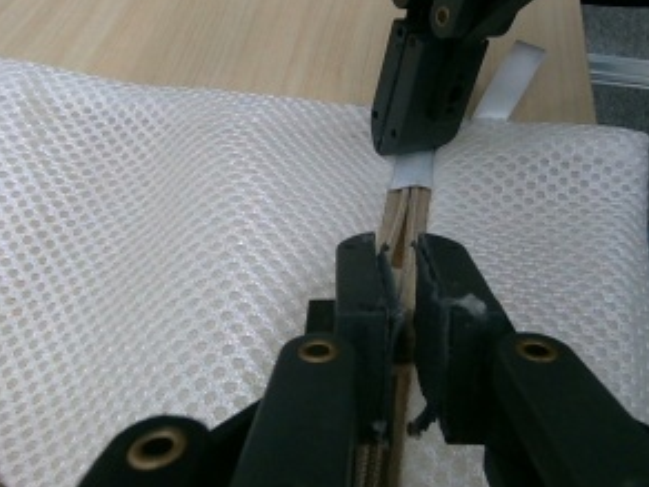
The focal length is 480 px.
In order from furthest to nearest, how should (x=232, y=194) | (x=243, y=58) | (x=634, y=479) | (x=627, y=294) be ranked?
(x=243, y=58)
(x=232, y=194)
(x=627, y=294)
(x=634, y=479)

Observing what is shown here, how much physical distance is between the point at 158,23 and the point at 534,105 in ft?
0.504

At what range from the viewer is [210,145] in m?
0.159

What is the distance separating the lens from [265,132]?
16.0 centimetres

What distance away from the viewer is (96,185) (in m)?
0.155

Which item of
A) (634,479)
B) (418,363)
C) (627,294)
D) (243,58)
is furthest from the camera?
(243,58)

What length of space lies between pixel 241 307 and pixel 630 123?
1.139 metres

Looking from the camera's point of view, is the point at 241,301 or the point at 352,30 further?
the point at 352,30

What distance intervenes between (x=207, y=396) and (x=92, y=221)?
0.068 m

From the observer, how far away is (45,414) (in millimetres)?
122

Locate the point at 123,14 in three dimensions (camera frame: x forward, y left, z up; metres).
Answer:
(0.207, 0.084, 0.096)

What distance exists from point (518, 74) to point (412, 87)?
4.6 cm

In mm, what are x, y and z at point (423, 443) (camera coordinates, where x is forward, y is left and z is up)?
(94, -20, -40)

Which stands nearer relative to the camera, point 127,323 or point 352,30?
point 127,323

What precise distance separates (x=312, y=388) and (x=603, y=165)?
11.6 cm

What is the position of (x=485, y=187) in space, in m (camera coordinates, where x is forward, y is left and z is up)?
(0.138, -0.047, 0.016)

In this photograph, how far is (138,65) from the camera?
191mm

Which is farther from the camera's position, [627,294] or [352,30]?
[352,30]

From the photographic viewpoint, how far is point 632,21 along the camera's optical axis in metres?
1.138

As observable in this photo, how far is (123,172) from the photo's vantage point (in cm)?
15.7

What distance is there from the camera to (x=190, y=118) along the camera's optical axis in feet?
0.545

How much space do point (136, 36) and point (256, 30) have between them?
0.048 meters

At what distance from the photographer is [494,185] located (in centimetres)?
13.8
